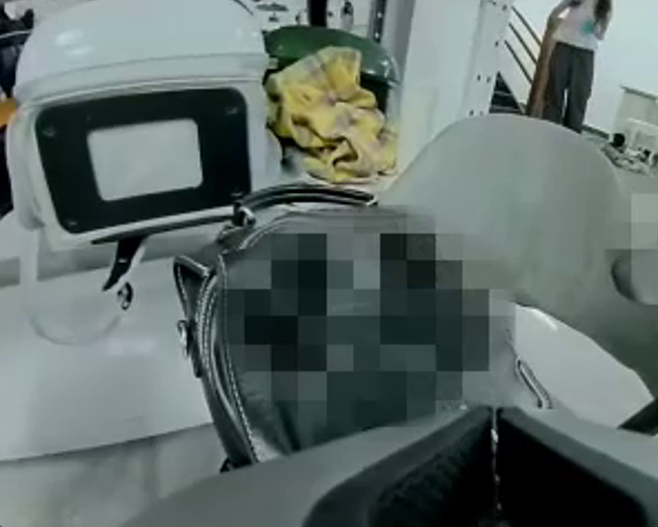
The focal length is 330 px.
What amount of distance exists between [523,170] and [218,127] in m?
0.39

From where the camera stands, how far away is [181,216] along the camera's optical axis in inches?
17.30

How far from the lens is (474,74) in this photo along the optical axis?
0.46m

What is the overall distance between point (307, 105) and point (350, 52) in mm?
121

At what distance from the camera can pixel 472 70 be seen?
46.4cm

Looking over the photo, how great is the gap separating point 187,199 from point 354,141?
256 millimetres

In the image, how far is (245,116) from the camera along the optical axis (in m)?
0.40

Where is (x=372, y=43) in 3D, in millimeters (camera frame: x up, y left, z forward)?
(457, -57, 636)

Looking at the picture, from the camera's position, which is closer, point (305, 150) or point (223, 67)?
point (223, 67)

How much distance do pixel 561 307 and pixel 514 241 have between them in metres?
0.12

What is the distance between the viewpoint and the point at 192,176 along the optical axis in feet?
1.37

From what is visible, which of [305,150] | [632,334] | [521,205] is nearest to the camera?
[632,334]

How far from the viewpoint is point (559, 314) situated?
15.93 inches

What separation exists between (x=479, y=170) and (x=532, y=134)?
0.09m

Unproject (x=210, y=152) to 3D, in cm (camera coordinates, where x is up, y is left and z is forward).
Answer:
(12.5, 14.3, 40.7)

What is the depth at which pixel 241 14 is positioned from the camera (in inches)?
14.67

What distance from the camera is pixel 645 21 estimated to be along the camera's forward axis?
2061 millimetres

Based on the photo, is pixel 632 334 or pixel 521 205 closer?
pixel 632 334

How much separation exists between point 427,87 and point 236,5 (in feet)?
1.10

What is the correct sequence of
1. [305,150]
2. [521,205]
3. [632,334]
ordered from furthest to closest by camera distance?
[305,150] > [521,205] > [632,334]

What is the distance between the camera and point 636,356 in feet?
0.94

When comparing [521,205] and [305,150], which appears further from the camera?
[305,150]

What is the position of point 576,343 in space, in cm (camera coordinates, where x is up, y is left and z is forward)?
(-12.8, -35.1, 39.4)
